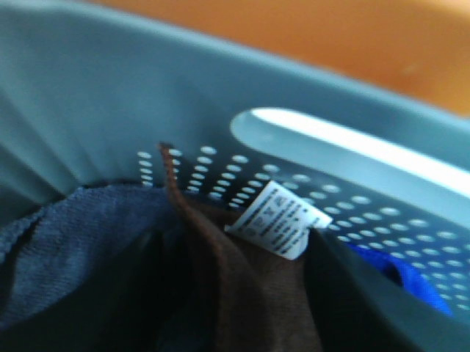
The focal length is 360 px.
Per the wrist feed, pointing the jaws at the grey basket at (89,96) needs a move up.
With the gripper as reference, the grey basket at (89,96) sits to the left.
The blue-grey cloth at (67,243) sits 63 millimeters from the gripper's fingertips.
The grey basket at (89,96) lies at roughly 93 millimeters from the camera.
